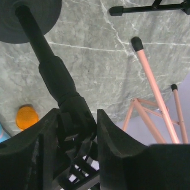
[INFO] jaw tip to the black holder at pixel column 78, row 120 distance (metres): 0.015
